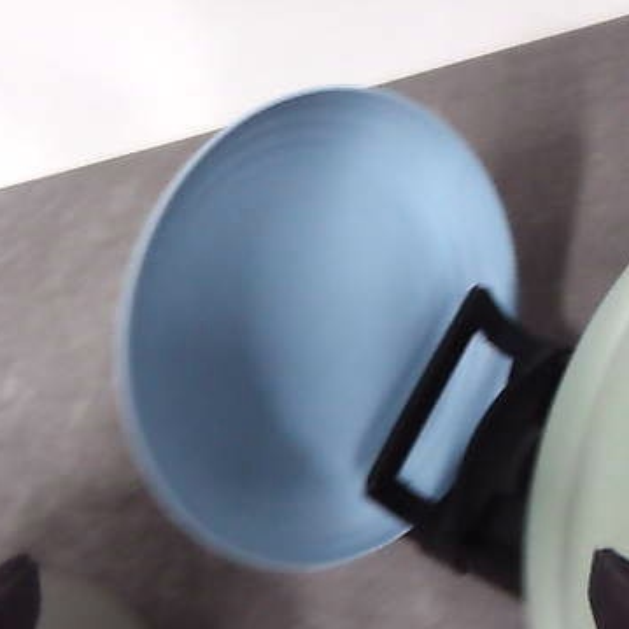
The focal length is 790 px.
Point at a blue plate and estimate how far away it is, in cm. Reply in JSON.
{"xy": [310, 254], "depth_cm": 34.0}
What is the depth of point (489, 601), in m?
0.365
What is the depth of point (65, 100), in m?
0.613
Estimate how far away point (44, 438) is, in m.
0.554
